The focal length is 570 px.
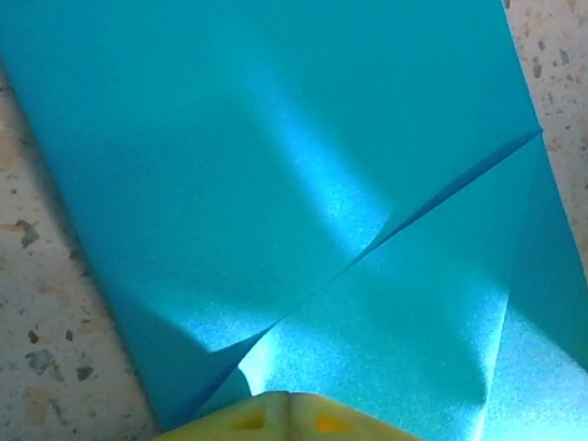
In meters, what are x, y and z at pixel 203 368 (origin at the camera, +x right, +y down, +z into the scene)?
(-0.014, 0.023, 0.088)

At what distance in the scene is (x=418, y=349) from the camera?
0.360ft

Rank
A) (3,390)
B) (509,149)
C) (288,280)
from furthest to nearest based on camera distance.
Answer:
(509,149) > (288,280) > (3,390)

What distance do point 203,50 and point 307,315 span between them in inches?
1.84

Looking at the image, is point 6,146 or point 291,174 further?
point 291,174

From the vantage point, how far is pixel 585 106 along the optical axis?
0.134 m

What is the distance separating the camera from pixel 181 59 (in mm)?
87

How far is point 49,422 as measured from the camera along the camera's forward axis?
78 mm

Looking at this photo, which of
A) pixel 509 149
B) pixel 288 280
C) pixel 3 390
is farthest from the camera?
pixel 509 149

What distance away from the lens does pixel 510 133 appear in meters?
0.122

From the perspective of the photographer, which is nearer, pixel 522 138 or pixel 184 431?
pixel 184 431

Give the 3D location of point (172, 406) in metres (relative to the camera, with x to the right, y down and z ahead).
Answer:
(-0.018, 0.028, 0.086)

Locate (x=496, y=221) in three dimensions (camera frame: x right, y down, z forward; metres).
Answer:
(0.042, 0.000, 0.120)

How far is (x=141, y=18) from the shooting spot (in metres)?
0.084

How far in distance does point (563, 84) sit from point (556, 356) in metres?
0.061

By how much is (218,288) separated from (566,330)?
8.5 centimetres

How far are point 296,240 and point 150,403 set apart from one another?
0.035m

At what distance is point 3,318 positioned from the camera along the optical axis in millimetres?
76

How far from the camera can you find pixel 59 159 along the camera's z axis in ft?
0.257

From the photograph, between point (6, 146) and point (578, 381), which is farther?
point (578, 381)

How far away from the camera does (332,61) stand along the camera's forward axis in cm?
10.1

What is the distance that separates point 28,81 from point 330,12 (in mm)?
52
